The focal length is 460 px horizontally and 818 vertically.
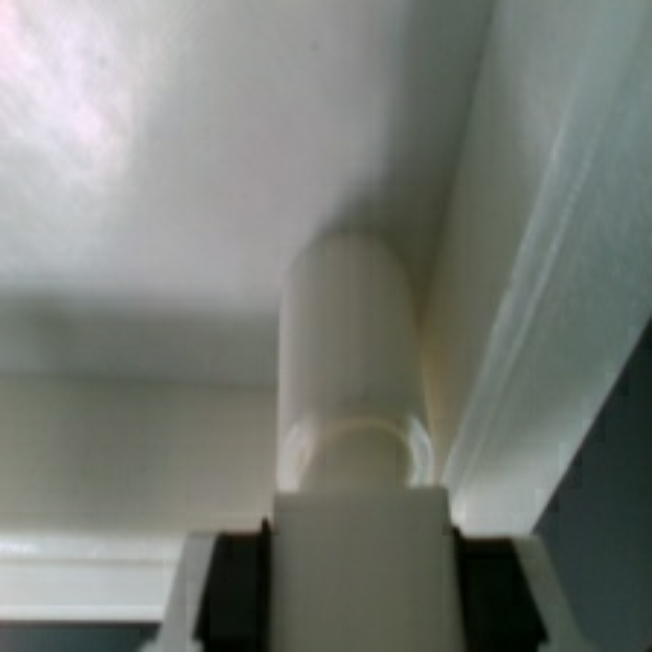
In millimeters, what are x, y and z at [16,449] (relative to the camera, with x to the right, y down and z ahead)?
(-75, 17, 110)

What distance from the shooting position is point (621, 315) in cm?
7.8

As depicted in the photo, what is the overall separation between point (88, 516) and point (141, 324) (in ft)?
0.090

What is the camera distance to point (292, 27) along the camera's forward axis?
81 mm

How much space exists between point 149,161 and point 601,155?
79 mm

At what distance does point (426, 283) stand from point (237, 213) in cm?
4.5

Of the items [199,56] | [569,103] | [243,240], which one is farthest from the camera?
[243,240]

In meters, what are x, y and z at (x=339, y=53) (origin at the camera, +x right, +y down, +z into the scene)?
(0.002, -0.027, 0.083)

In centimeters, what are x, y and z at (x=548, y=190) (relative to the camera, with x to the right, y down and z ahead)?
(3.1, -1.0, 6.6)

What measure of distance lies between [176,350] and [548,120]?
3.56 inches

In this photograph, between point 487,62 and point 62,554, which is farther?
point 62,554

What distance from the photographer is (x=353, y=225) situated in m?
0.102

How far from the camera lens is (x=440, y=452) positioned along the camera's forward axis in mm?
101

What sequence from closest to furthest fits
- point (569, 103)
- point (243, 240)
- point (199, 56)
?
point (569, 103), point (199, 56), point (243, 240)

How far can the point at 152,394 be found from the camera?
0.394ft

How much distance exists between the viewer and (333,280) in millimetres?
97

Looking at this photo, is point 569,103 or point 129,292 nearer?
point 569,103

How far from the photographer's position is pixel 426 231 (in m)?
0.103

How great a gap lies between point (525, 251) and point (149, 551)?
9.1 centimetres

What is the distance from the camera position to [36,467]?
10.9 centimetres

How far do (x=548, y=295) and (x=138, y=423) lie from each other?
0.095 metres

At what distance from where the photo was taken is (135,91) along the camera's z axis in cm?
8.5

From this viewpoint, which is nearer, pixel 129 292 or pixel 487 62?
pixel 487 62
